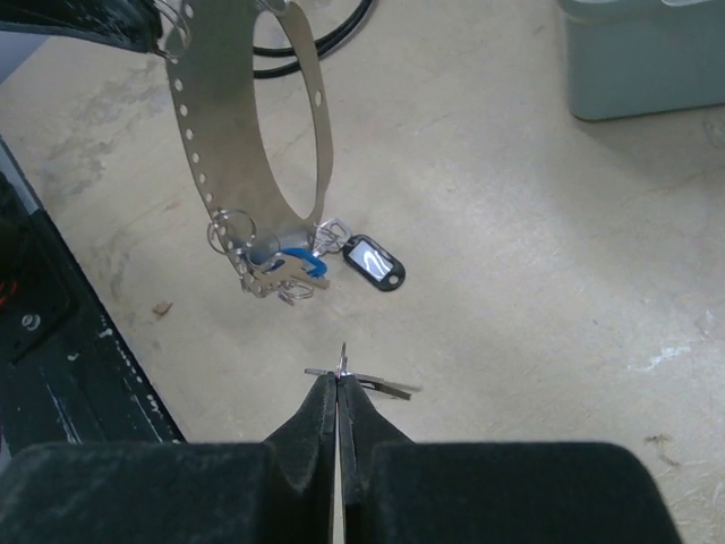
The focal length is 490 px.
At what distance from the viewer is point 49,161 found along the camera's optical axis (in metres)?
0.47

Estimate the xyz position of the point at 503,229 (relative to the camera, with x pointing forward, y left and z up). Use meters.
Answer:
(0.303, -0.085, 0.026)

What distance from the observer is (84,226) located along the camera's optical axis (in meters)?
0.42

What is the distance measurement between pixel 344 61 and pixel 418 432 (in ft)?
0.95

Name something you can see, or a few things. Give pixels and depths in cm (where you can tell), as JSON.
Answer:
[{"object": "blue tag", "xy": [318, 269]}, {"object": "black tag", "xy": [374, 263], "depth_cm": 31.7}]

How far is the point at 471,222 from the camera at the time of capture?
1.019 feet

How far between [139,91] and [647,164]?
1.417ft

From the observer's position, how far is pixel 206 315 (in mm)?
345

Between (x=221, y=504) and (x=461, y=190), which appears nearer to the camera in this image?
(x=221, y=504)

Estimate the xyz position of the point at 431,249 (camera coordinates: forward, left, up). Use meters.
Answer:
(0.312, -0.043, 0.014)

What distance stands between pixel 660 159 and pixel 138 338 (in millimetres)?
363

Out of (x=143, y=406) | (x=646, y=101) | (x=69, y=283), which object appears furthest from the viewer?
(x=69, y=283)

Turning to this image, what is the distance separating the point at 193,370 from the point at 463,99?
0.27 m

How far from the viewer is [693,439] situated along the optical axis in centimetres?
23.5

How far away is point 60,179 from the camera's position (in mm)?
451

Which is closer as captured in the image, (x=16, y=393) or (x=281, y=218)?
(x=281, y=218)

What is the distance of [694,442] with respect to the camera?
0.770ft

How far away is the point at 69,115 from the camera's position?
1.593 feet
